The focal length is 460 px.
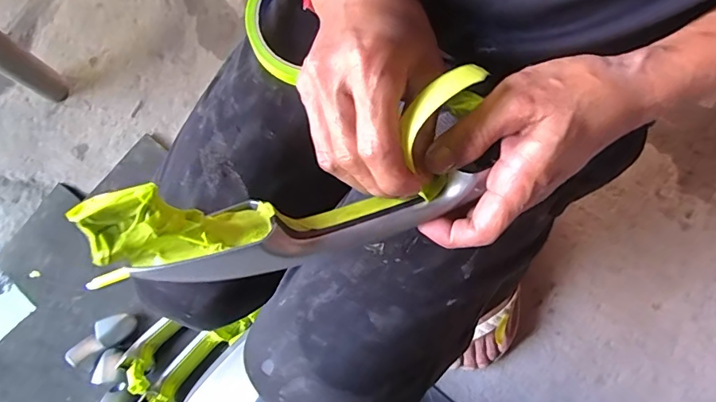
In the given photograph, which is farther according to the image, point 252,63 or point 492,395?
point 492,395

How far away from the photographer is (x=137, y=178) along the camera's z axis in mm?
700

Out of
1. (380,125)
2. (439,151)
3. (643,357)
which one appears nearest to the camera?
(380,125)

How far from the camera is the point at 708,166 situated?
2.343ft

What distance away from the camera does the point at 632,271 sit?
0.679 m

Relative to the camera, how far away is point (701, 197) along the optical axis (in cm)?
70.1

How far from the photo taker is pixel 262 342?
1.016ft

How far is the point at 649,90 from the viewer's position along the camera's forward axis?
237 mm

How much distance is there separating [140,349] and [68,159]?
1.079ft

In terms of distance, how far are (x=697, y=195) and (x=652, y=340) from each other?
0.787 feet

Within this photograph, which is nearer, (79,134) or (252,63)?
(252,63)

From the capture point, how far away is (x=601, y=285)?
676mm

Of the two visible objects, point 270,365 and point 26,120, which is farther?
point 26,120

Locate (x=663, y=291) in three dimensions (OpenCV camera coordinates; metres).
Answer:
(0.454, 0.136, 0.673)

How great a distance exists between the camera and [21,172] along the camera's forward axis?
0.753m

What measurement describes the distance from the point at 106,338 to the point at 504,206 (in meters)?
0.634

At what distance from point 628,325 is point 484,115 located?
57.9 cm

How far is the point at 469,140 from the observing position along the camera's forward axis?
246 millimetres

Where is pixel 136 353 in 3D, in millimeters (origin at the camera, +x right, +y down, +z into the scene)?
(-312, 215, 650)

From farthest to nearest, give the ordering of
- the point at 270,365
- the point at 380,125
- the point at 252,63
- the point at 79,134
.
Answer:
the point at 79,134
the point at 252,63
the point at 270,365
the point at 380,125

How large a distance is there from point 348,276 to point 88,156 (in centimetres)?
61.9

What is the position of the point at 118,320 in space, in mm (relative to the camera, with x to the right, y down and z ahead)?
(-349, 175, 674)

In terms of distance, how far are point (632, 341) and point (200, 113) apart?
2.170ft
